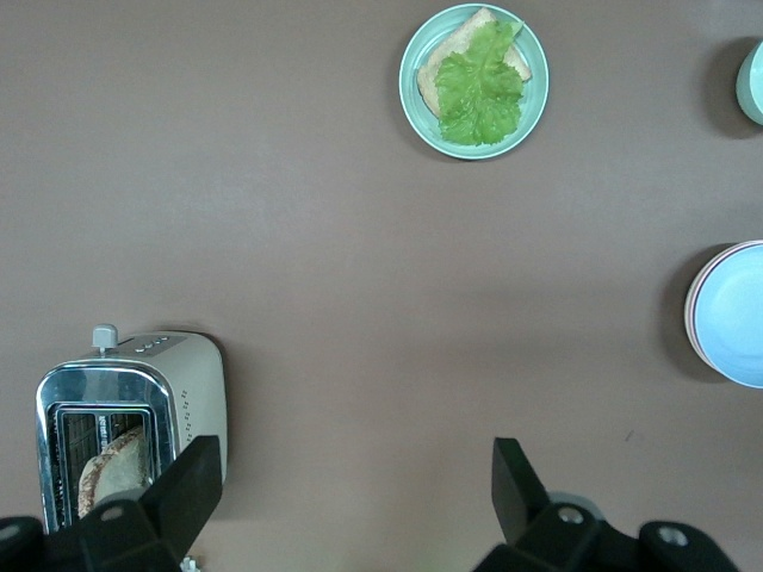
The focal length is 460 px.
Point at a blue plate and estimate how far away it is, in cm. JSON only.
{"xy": [736, 312], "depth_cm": 65.1}
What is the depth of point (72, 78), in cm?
62.1
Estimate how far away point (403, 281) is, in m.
0.659
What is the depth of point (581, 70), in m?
0.626
